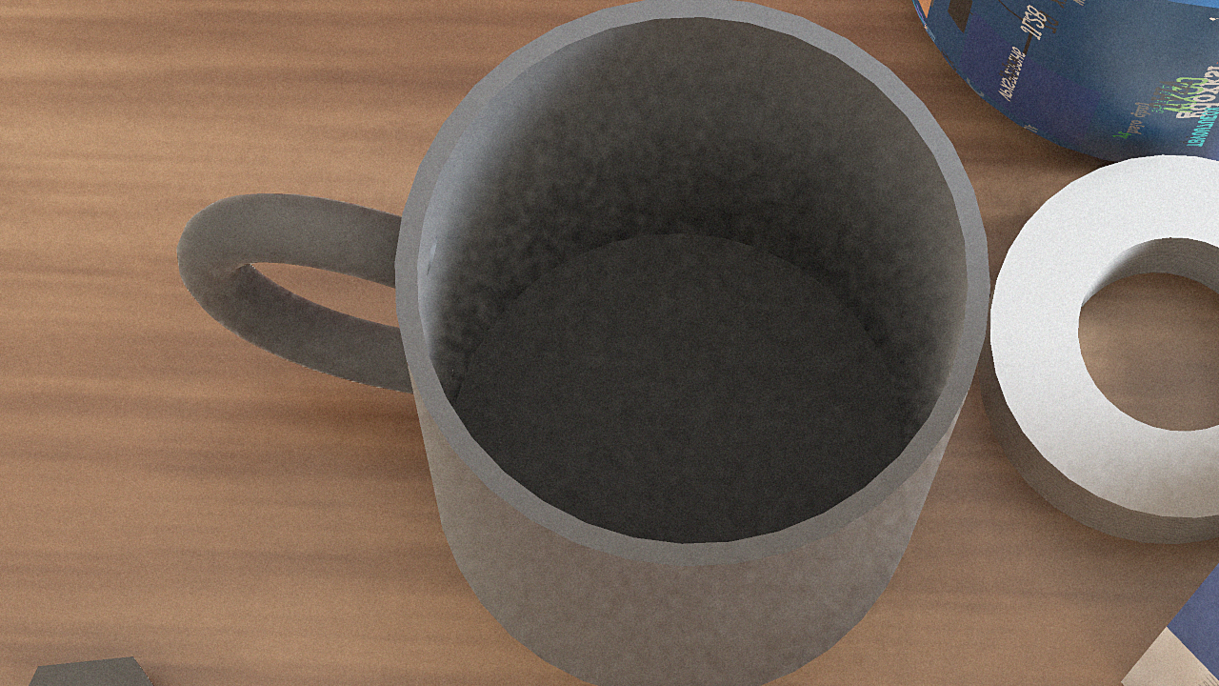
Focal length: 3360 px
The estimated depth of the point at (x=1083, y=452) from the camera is 52.6 cm.
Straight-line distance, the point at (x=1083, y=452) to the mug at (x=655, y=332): 7.2 cm.
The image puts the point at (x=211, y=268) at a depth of 48.1 cm.
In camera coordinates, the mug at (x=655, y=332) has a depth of 54.7 cm.
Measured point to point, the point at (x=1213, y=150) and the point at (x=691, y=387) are 9.3 cm apart.
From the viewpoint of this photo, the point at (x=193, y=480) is 54.5 cm away.
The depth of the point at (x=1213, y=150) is 54.7 cm.
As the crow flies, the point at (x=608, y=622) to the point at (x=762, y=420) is 7.1 cm.
